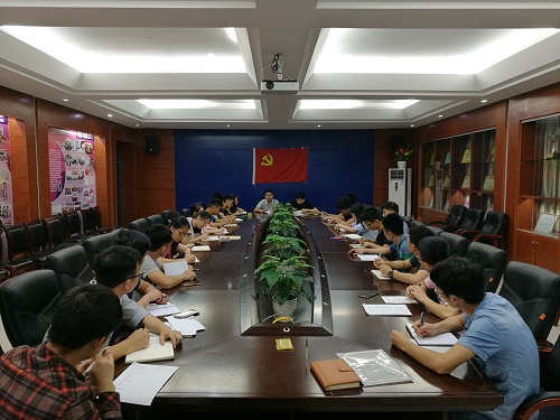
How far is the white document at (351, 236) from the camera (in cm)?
579.7
